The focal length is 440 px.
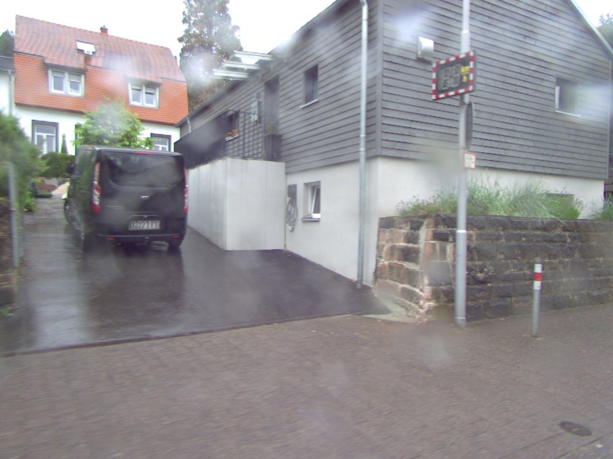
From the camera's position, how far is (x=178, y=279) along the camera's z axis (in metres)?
8.36

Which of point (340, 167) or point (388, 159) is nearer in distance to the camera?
point (388, 159)

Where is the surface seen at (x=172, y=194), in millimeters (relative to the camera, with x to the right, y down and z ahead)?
(-2568, -650, 8251)

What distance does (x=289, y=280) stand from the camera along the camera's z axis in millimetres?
9745

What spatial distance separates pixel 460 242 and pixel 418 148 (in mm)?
2401

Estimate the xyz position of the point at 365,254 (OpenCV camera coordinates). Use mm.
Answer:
(1003, 406, 7539)

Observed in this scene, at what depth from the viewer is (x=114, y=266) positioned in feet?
25.2

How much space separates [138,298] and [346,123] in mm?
4935

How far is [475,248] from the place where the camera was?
20.9 ft

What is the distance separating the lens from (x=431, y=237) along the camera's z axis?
19.9ft

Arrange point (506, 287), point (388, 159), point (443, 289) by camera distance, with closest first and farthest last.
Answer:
point (443, 289) → point (506, 287) → point (388, 159)

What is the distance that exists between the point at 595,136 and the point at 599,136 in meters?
0.10

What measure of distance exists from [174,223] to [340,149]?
11.4ft

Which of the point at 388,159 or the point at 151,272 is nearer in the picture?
the point at 388,159

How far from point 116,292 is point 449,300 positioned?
5.66 metres

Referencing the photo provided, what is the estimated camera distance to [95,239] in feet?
25.3

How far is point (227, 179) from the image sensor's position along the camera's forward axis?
9.41 m

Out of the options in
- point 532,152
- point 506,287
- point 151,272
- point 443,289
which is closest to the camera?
point 443,289

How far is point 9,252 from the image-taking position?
5.08 m

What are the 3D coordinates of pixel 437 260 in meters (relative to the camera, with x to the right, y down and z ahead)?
(1.79, 0.41, 6.08)

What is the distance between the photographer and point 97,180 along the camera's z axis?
24.9 ft

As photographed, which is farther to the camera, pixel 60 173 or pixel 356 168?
pixel 60 173

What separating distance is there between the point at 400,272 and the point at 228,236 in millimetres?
4293
